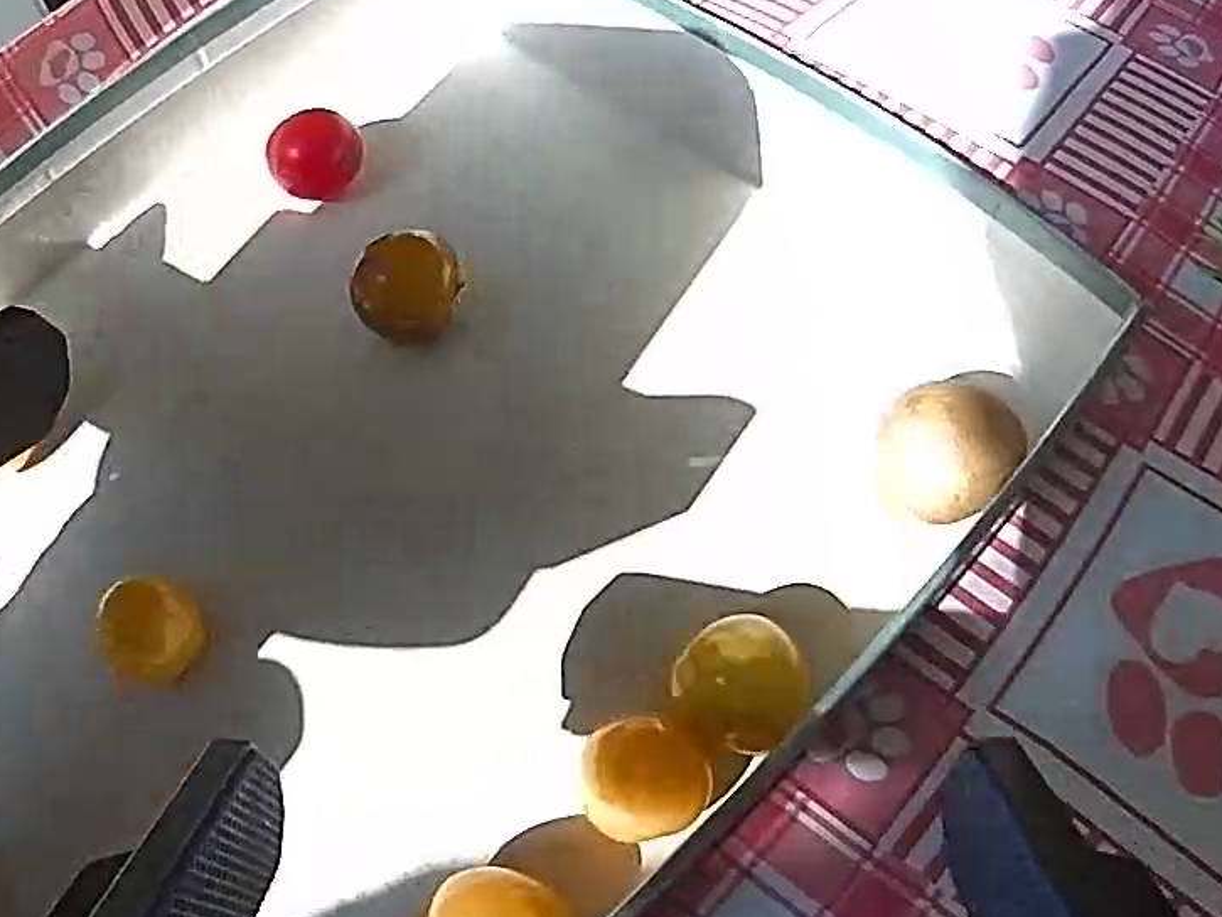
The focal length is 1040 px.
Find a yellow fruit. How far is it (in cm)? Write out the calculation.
Pixel: (639, 767)
Opposite edges: (584, 779), (712, 779)
Size in pixels = 712 - 584 = 128 px
Physical size: about 1.9 cm
Depth = focal length * physical size / size in pixels = 1040 * 1.9 / 128 = 15.4 cm
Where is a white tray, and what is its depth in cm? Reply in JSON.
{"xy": [452, 555], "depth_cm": 18.2}
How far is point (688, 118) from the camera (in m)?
0.21
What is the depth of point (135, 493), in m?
0.19
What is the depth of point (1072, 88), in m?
0.23
